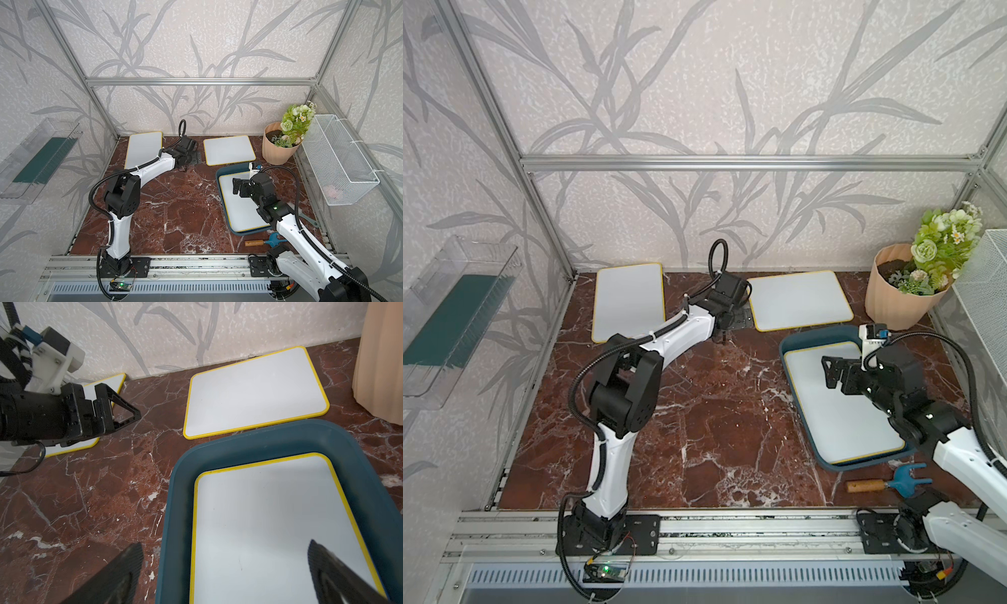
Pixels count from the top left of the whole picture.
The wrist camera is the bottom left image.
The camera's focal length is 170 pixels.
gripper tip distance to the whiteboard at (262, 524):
15.3cm
